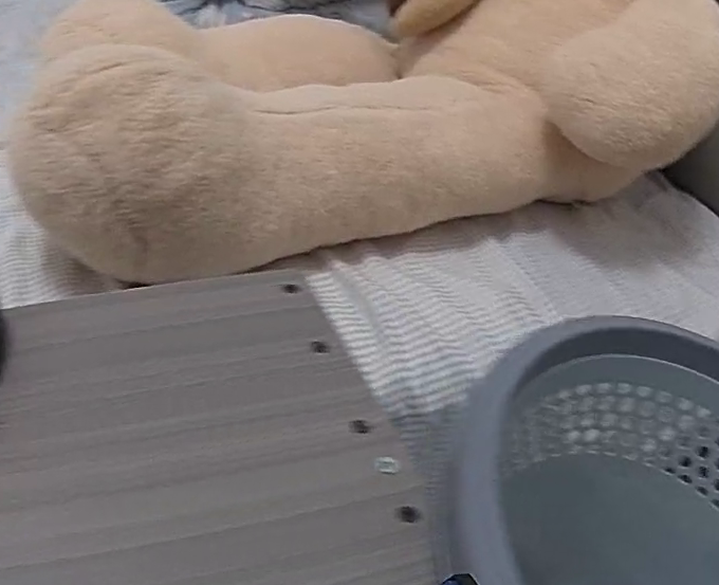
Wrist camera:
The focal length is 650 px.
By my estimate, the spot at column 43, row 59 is 611 millimetres from the camera.
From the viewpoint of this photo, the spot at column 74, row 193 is 373 millimetres away.
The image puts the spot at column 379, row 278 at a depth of 553 millimetres.
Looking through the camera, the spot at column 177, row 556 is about 203 millimetres away.
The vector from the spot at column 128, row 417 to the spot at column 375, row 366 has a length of 253 millimetres.
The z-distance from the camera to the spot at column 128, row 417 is 249 millimetres.
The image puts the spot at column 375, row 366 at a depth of 479 millimetres.
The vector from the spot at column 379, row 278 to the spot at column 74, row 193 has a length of 267 millimetres.
